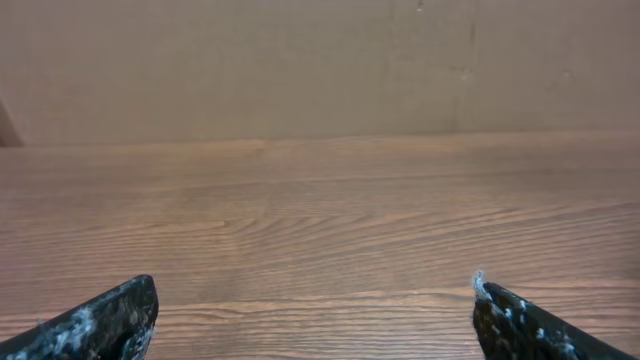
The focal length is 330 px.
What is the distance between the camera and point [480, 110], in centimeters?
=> 62.0 centimeters
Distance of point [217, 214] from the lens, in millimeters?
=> 412 millimeters
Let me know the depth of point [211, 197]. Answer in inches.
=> 17.6 inches
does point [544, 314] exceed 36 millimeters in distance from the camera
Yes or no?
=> yes
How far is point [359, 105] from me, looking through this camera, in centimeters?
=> 60.1 centimeters
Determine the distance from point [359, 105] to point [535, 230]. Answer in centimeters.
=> 34.8 centimeters
